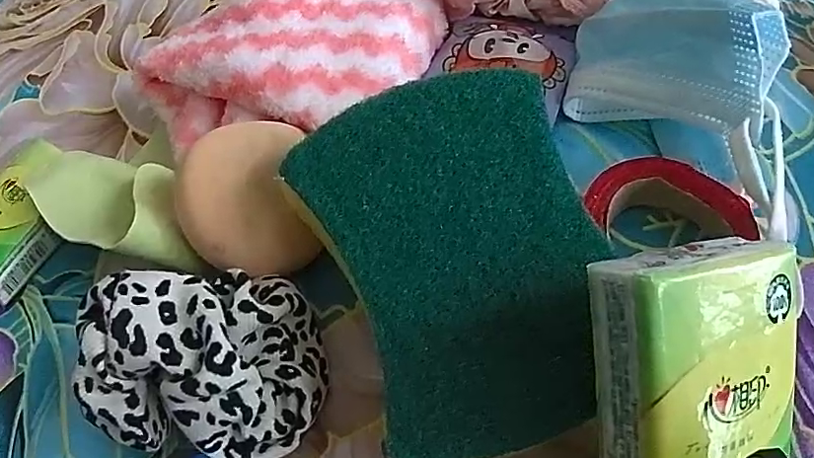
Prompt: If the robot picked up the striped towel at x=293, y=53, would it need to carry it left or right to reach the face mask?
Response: Right

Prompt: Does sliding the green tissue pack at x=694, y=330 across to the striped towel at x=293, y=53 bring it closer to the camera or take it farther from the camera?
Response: Farther

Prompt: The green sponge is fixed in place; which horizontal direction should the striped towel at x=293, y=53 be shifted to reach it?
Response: Right

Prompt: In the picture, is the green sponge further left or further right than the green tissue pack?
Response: Left

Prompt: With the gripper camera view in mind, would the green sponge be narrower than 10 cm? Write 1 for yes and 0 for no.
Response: 1

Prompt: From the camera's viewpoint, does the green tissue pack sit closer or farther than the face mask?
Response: Closer

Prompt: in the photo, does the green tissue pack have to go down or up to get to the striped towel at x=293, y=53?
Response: Up

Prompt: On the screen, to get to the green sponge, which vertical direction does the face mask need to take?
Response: Down

